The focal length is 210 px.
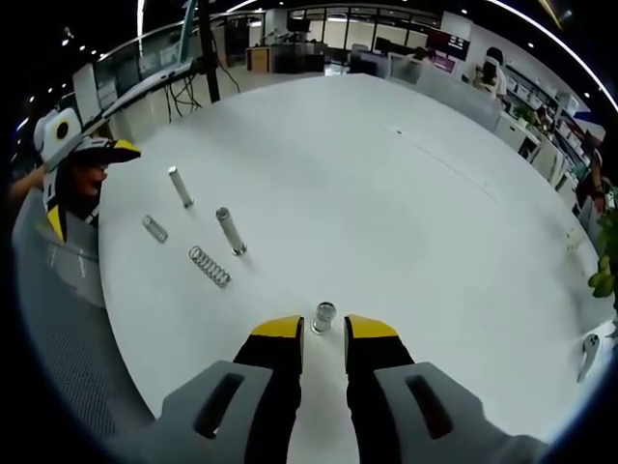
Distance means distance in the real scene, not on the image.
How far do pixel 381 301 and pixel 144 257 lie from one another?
0.885 ft

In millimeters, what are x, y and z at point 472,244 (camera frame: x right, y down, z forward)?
(209, 21, 215)

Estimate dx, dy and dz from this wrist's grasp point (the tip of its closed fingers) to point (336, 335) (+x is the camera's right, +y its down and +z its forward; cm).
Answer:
(1.2, 2.7, 2.6)

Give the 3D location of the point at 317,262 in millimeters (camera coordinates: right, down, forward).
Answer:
(1, 33, 193)

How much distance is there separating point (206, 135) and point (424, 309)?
0.47 meters

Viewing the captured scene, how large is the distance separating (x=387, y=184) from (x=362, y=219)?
0.08 metres

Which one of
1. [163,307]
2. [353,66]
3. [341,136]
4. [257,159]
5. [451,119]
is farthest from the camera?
[353,66]

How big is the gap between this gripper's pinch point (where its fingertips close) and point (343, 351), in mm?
46

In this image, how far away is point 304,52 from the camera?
10.625 ft

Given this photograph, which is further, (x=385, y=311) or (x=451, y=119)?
(x=451, y=119)

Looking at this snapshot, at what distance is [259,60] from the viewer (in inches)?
133.18

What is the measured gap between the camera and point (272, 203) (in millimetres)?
238

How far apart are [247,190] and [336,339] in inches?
7.94

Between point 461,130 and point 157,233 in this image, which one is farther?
point 461,130

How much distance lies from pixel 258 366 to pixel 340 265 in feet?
0.46

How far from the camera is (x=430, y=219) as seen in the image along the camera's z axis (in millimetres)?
236

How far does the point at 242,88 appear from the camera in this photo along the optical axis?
2.84 m

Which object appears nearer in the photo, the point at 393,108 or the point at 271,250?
the point at 271,250

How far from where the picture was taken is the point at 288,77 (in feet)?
10.79

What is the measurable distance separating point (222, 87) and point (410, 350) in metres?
4.10

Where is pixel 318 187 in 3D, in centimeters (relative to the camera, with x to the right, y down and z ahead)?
(0.2, -5.3, 25.8)

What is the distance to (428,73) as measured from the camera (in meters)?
0.73

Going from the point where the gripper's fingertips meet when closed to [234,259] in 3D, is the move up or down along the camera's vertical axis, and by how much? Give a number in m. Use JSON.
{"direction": "up", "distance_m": 0.031}

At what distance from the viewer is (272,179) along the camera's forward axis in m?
0.27

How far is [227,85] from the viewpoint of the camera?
2.81 meters

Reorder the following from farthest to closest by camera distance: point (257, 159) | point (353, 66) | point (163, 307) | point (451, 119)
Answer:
1. point (353, 66)
2. point (451, 119)
3. point (257, 159)
4. point (163, 307)

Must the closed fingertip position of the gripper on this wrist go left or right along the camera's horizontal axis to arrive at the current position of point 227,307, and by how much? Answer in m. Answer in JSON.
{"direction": "left", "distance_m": 0.084}
